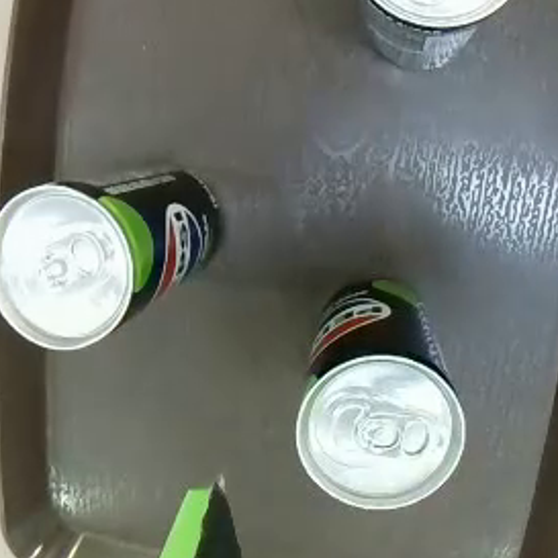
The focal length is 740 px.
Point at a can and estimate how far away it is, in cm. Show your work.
Pixel: (82, 254)
Edge pixels: (96, 184), (111, 329)
Span in pixels = sqrt((111 - 96)^2 + (329 - 184)^2) = 146 px
Actual span ≈ 4.5 cm
Depth = focal length * actual span / span in pixels = 740 * 4.5 / 146 = 22.8 cm
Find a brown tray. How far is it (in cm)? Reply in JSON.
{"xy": [189, 33], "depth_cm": 30.8}
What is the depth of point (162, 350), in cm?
33.9
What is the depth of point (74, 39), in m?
0.307
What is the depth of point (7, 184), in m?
0.301
